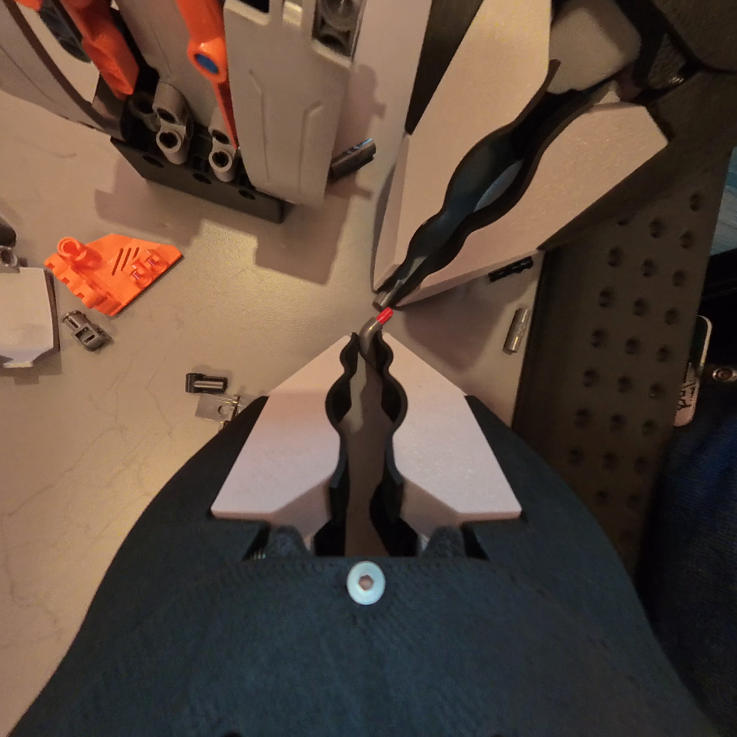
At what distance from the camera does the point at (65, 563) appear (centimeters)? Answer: 13.2 centimeters
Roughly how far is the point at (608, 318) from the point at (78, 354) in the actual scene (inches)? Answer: 9.9 inches
